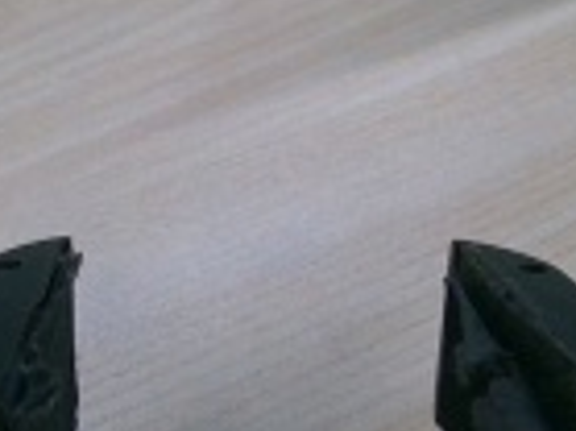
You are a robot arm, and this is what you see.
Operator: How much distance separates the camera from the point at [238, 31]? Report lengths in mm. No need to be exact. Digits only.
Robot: 176
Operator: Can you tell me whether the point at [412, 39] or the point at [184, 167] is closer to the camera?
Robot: point at [184, 167]
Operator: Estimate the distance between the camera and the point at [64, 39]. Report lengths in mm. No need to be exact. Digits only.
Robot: 169
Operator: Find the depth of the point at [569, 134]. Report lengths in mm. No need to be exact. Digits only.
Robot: 174
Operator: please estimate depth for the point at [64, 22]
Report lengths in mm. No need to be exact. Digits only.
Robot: 171
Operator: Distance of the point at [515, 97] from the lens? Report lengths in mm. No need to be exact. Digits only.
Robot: 177
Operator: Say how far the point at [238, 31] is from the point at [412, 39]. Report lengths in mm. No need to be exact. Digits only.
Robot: 34
